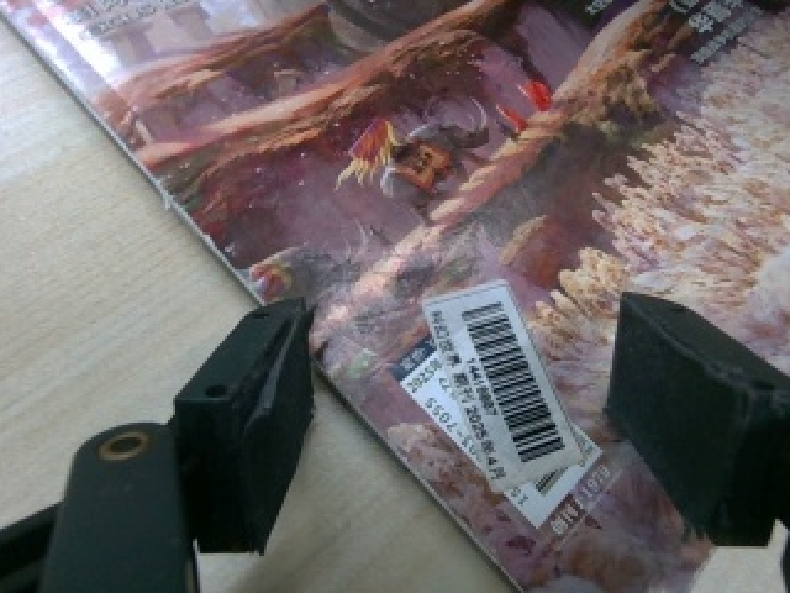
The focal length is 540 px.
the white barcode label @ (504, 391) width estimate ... 2 cm
